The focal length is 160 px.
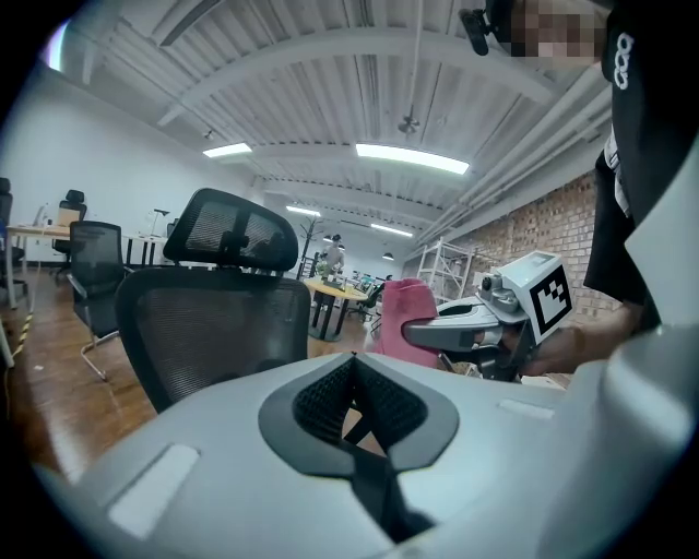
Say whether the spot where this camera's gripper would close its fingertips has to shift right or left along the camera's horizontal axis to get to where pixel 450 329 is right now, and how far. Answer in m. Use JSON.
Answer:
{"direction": "right", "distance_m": 0.099}

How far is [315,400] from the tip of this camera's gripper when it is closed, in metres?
0.048

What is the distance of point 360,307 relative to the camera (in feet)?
11.631

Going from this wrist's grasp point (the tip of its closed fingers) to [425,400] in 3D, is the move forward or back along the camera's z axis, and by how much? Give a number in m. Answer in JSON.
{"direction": "back", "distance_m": 0.055}

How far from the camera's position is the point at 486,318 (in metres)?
0.145

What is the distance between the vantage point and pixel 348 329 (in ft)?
8.946

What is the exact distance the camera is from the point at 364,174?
292.4 cm

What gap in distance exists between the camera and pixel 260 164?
3.078 meters

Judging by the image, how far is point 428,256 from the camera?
353.2 cm

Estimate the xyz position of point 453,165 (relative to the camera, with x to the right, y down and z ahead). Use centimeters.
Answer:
(106.3, -113.5, 133.3)

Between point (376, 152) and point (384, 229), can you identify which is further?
point (384, 229)

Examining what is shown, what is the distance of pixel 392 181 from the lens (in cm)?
292.3

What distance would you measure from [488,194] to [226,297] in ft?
9.087

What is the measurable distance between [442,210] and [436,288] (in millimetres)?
2011

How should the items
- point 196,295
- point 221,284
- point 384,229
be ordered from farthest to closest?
point 384,229, point 221,284, point 196,295

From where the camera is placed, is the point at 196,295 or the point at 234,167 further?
the point at 234,167

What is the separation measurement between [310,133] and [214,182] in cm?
239.4

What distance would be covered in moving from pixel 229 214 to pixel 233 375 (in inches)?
13.76

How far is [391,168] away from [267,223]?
2.664 metres

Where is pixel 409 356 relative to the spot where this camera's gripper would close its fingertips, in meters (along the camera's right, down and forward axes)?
(0.063, 0.042, 0.070)

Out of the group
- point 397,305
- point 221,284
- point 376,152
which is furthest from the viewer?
point 376,152

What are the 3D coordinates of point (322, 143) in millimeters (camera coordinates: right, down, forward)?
(-432, -2150, 2230)

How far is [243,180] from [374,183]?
316.7cm

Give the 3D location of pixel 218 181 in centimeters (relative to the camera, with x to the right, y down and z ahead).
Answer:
(-285.5, -207.5, 276.2)

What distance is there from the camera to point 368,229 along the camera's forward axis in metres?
4.726

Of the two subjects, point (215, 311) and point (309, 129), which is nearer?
point (215, 311)

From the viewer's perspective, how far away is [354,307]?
3.568 m
